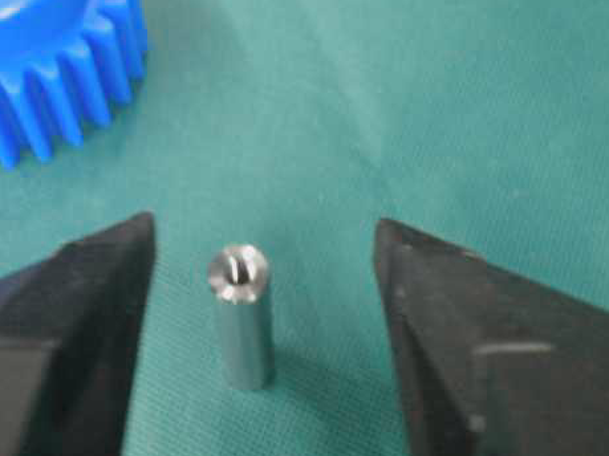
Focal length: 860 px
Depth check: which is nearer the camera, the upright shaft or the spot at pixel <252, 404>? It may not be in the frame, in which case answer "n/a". the upright shaft
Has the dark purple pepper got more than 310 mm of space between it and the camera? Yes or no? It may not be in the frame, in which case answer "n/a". n/a
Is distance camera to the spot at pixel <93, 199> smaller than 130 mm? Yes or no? no
